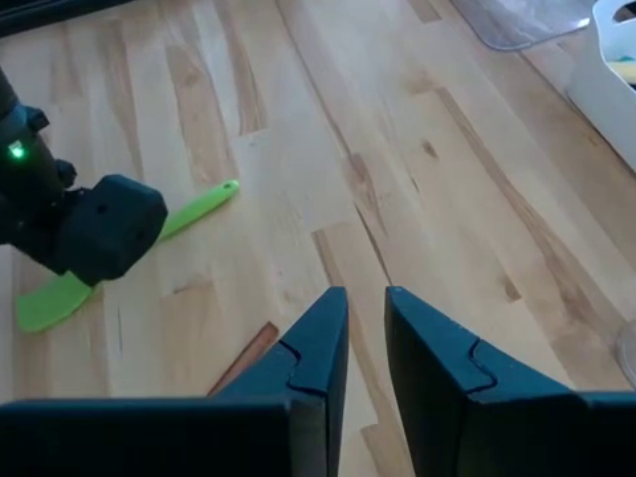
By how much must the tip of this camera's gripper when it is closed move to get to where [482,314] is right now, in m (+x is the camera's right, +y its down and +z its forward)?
(0.107, 0.038, 0.205)

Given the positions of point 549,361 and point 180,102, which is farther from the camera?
point 180,102

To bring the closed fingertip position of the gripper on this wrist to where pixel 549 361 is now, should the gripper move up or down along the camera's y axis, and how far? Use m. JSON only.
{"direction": "down", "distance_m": 0.067}

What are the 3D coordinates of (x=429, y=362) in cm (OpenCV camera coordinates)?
(1.9, 2.1, 7.4)

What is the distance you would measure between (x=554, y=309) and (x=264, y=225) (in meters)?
0.236

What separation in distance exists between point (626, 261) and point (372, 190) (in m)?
0.205

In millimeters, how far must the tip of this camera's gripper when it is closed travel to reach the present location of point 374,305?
223

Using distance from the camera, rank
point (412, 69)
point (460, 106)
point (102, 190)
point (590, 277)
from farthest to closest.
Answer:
point (412, 69) → point (460, 106) → point (590, 277) → point (102, 190)

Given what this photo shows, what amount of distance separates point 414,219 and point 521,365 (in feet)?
0.978

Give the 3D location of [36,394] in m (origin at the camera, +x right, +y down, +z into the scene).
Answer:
(-0.208, 0.115, 0.325)

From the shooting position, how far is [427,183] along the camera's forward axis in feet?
1.228

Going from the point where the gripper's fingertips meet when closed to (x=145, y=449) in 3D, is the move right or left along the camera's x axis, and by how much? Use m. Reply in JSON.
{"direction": "left", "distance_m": 0.028}

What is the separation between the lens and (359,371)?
30.5cm

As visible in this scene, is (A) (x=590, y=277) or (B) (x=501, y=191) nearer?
(A) (x=590, y=277)

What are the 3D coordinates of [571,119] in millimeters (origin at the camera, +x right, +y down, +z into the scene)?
(235, -110, 389)

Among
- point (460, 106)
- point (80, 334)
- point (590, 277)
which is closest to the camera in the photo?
point (590, 277)

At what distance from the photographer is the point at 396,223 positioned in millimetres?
359

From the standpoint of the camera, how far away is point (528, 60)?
1.415 ft

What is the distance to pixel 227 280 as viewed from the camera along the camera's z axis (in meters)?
0.352

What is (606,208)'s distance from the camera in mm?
343

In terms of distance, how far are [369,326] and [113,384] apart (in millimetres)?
193

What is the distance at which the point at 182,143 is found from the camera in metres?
0.429

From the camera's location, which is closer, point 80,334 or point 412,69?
point 80,334

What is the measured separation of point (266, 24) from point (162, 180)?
235mm

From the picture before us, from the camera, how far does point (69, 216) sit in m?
0.273

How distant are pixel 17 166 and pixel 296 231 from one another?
0.195 metres

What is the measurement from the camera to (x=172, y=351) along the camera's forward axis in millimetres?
328
